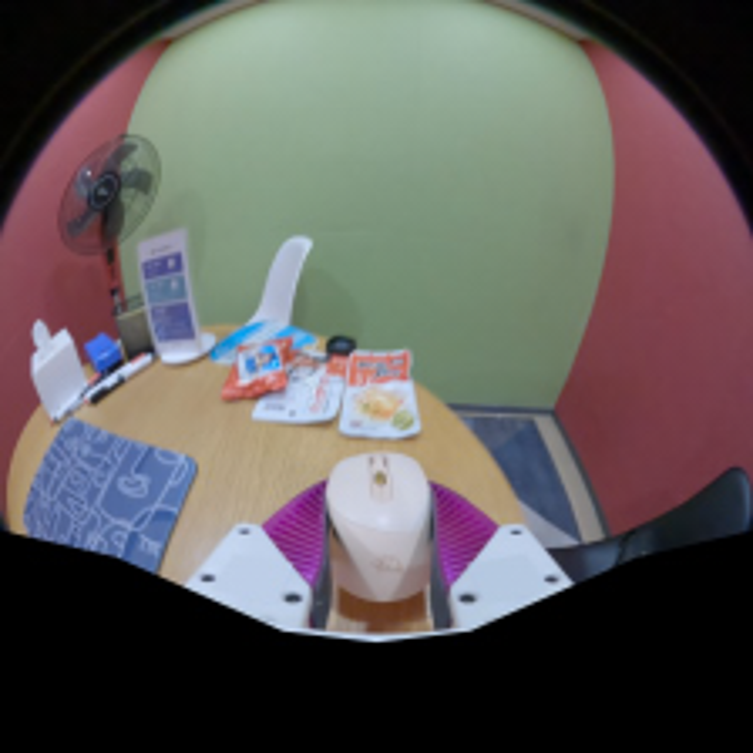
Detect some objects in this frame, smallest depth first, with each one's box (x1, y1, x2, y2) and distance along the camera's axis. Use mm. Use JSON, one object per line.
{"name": "white sign stand", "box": [138, 229, 215, 363], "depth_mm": 312}
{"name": "orange snack bag", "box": [222, 336, 292, 400], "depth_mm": 342}
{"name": "black round lid", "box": [326, 336, 356, 356], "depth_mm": 422}
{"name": "white chair", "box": [249, 235, 313, 326], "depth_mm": 811}

